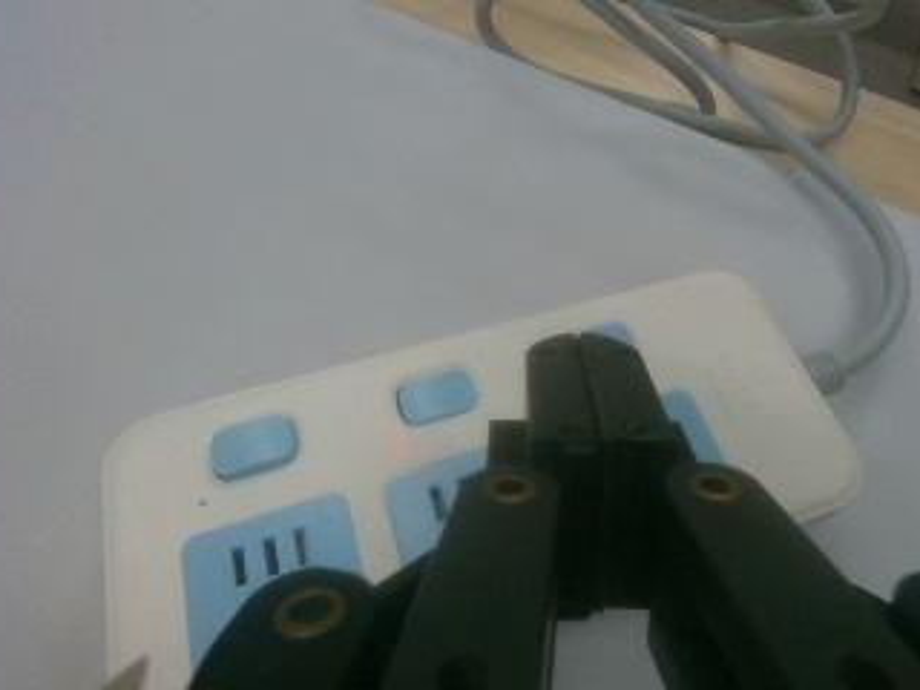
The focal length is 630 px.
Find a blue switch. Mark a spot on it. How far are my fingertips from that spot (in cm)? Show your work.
Where the fingertips would meet: pixel (571, 381), depth ≈ 11.2 cm
Blue switch: pixel (254, 447), depth ≈ 13.8 cm
Ahead = object depth − fingertip depth = 13.8 − 11.2 = 2.6 cm
Right of the fingertips ≈ -6.8 cm
Down from the fingertips ≈ 1.6 cm
Total distance = √(ahead² + right² + down²) = √(2.6² + (-6.8)² + 1.6²) = 7.5 cm
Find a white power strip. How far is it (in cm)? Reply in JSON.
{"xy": [291, 475], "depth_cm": 13.7}
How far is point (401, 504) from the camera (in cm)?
13.5
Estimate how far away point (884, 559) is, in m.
0.166
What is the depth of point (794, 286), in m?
0.213
